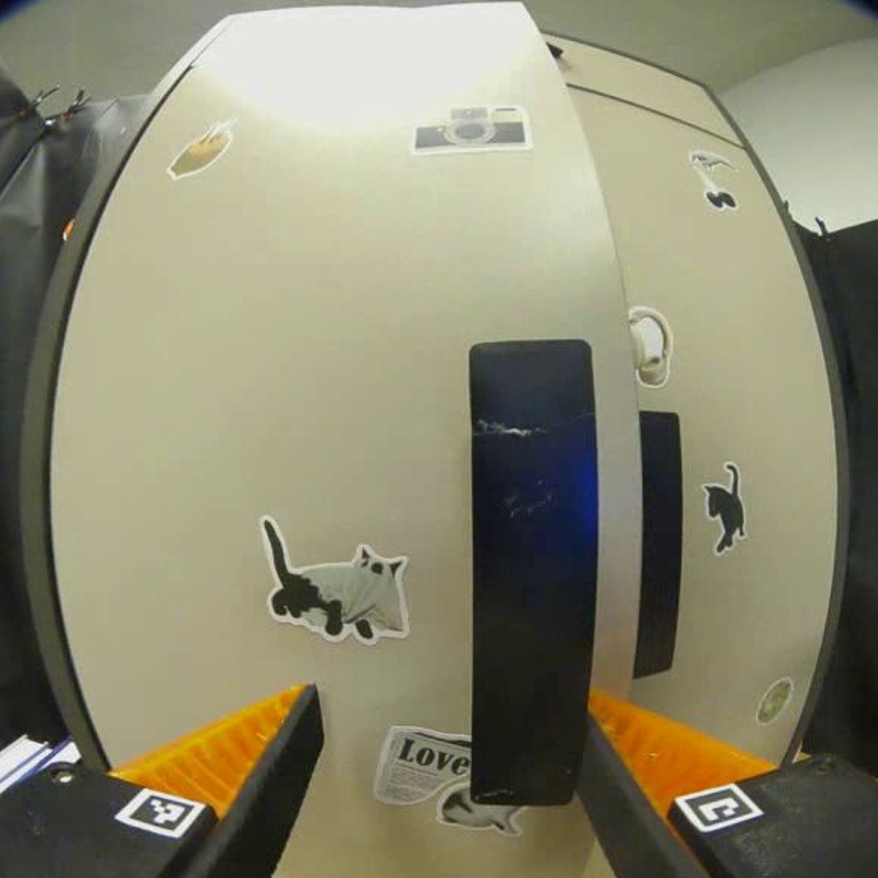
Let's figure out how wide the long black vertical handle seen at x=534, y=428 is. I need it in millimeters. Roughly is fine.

31

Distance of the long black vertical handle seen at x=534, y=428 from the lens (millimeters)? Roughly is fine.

120

